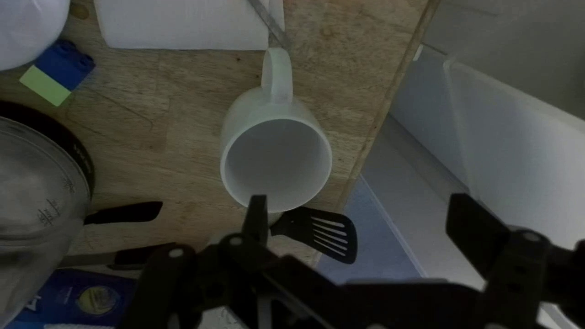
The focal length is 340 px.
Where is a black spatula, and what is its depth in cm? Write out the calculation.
Position in the image: (320, 228)
Edges: (281, 215), (357, 244)
Size in pixels = sqrt((357 - 281)^2 + (244 - 215)^2) = 81 px
Actual size: about 10.5 cm
Depth = focal length * actual size / size in pixels = 340 * 10.5 / 81 = 44.1 cm
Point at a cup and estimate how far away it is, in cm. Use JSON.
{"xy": [277, 159], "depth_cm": 33.0}
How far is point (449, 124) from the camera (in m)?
0.571
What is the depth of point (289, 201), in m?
0.298
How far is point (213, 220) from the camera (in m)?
0.431
